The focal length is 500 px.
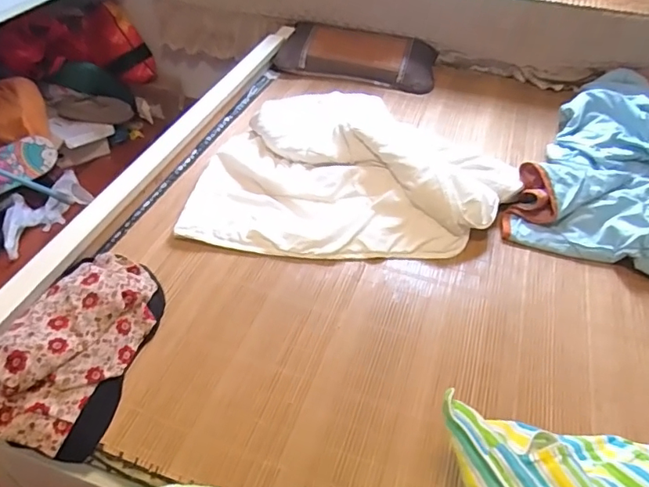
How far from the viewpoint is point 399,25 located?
5.444 ft

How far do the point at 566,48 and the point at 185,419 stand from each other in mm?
1506

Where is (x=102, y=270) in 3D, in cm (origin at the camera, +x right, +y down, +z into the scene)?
(-39.1, 4.8, 87.8)

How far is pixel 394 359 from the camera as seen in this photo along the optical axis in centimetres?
86.4

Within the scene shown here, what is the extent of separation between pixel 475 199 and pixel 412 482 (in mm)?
594

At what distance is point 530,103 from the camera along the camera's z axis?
157.8 cm

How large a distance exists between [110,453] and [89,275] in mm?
300

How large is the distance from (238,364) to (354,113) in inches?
29.27

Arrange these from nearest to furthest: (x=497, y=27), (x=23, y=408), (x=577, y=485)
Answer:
(x=577, y=485) < (x=23, y=408) < (x=497, y=27)

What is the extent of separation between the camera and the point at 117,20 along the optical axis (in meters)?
1.871

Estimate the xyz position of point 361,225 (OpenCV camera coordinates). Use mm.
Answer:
(77, -37, 1050)

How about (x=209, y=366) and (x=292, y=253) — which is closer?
(x=209, y=366)

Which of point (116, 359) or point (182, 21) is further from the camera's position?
point (182, 21)

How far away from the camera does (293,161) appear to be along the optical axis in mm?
1230

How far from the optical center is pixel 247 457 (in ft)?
2.395

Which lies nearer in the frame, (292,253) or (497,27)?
(292,253)

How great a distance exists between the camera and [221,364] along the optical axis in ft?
2.759

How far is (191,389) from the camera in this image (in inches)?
31.74

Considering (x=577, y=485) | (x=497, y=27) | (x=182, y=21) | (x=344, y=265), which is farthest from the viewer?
(x=182, y=21)

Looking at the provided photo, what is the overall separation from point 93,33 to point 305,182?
48.19 inches

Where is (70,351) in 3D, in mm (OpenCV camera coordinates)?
(-392, 166, 771)

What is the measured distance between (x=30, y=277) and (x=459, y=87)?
132.7 centimetres

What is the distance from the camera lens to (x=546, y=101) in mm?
1589
